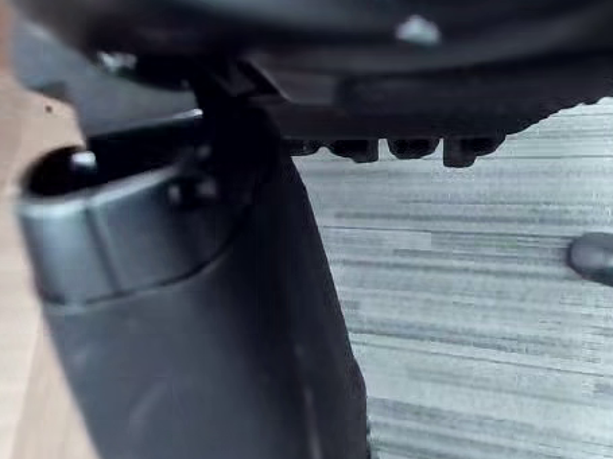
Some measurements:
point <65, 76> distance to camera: 52 millimetres.
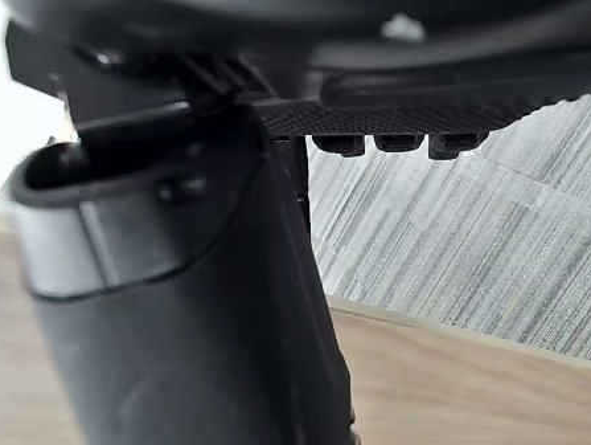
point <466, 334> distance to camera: 221 millimetres.
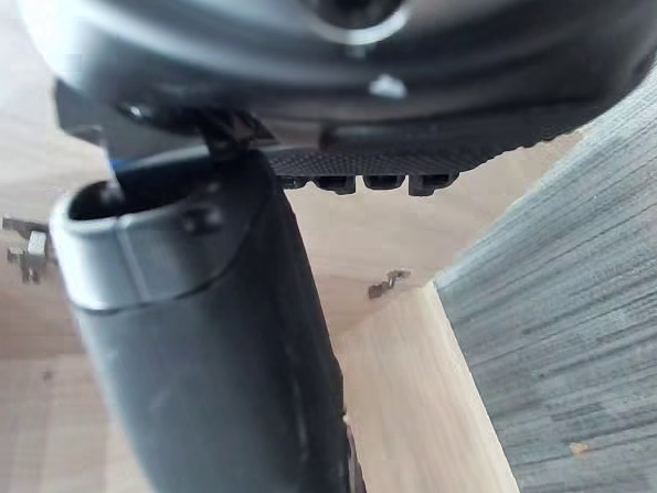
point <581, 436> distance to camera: 556 millimetres.
